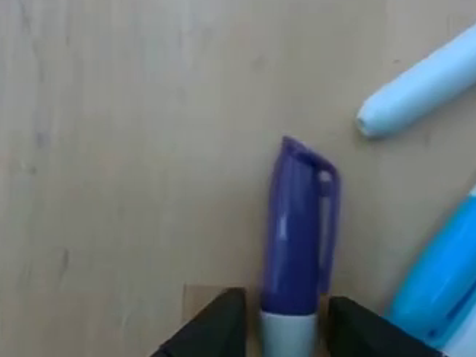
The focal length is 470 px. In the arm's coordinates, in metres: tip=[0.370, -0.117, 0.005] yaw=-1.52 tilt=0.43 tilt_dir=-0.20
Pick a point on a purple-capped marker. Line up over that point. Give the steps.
Purple-capped marker: pixel (291, 258)
Where the gripper would land: (286, 315)
Gap right in the image ≈ -0.001 m
Gap up in the image ≈ 0.013 m
Image right, in the arm's axes = (cos(yaw), sin(yaw)) = (cos(-1.52), sin(-1.52)) = (0.051, -0.999)
Image up, in the arm's axes = (-sin(yaw), cos(yaw)) = (0.999, 0.051)
Move = gap right · image right + gap up · image up = -0.001 · (0.051, -0.999) + 0.013 · (0.999, 0.051) = (0.013, 0.002) m
Target = tip + move = (0.370, -0.117) + (0.013, 0.002) = (0.383, -0.115) m
Distance to move = √(0.013² + 0.002²) = 0.013 m
Already lined up (within 0.02 m)? 0.013 < 0.02, so yes
